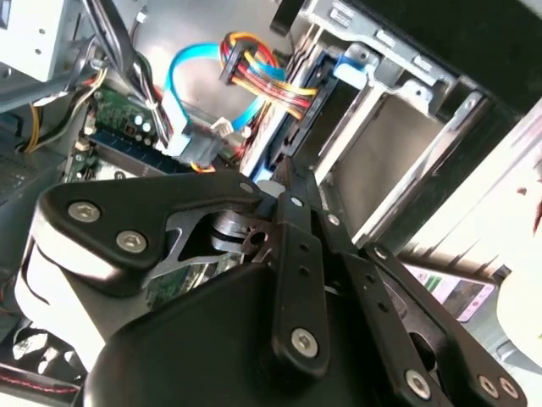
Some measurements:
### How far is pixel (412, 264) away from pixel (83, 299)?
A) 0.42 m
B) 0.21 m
A)

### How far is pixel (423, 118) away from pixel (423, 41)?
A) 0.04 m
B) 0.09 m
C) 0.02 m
B)

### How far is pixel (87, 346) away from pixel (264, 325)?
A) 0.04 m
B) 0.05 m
A)

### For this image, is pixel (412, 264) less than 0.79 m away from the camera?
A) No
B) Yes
B)

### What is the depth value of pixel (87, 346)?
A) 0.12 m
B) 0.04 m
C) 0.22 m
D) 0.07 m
D)

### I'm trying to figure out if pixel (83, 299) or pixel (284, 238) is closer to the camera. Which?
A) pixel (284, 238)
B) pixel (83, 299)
B)

